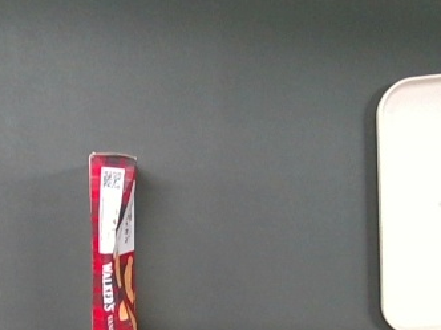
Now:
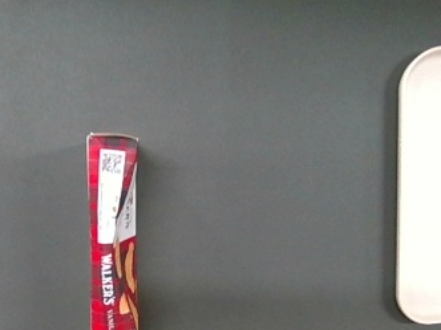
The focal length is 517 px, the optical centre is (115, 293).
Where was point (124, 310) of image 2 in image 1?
[123, 317]
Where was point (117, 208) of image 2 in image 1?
[117, 221]
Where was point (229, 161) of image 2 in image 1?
[221, 180]
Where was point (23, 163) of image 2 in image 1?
[29, 183]
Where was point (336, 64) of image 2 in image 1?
[318, 92]
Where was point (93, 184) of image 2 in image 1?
[95, 199]
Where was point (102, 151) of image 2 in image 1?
[103, 169]
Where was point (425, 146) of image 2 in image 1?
[403, 167]
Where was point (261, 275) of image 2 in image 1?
[252, 287]
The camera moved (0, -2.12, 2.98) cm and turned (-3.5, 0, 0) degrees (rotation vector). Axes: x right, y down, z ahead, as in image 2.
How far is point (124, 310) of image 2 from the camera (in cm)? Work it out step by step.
Same point in image 1: (123, 317)
Lens distortion: small
With the camera's turn undone = (123, 317) rotated by (3.5, 0, 0) degrees = (123, 285)
Disparity in y = 285 − 310 = -25 px
Pixels from centre = 285 − 293 = -8 px
Depth = (focal length × move down − pixels from centre × move ahead) ÷ disparity = (517 × (-2.12) − (-8) × 2.98) ÷ (-25) = (-1096.04 − (-23.84)) ÷ (-25) = -1072.2 ÷ (-25) = 42.9 cm
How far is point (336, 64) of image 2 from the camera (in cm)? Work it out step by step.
Same point in image 1: (318, 92)
Lens distortion: small
With the camera's turn undone = (318, 92) rotated by (3.5, 0, 0) degrees = (323, 55)
Disparity in x = 323 − 336 = -13 px
Pixels from centre = 323 − 115 = 208 px
Depth = (focal length × move right − pixels from centre × move ahead) ÷ disparity = (517 × 0 − 208 × 2.98) ÷ (-13) = (0 − 619.84) ÷ (-13) = -619.84 ÷ (-13) = 47.7 cm
